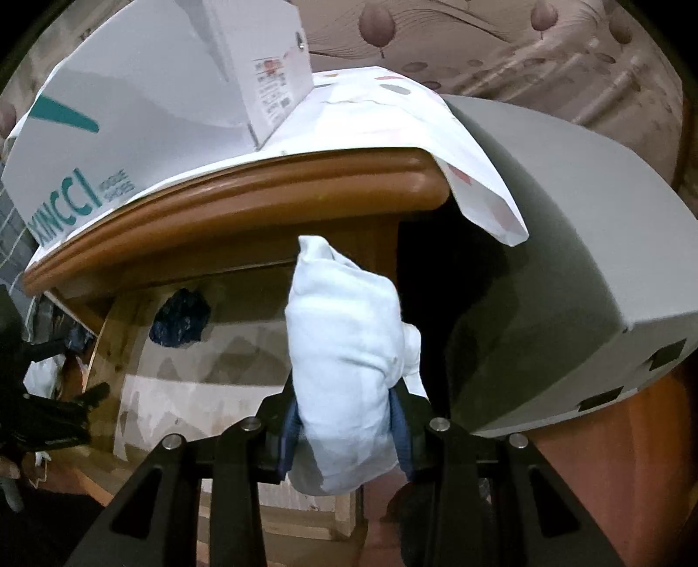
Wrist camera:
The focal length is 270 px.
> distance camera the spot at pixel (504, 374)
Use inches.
7.6
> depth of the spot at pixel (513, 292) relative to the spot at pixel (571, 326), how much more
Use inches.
2.8
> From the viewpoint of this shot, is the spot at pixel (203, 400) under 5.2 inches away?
no
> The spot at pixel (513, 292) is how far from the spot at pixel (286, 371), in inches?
9.2
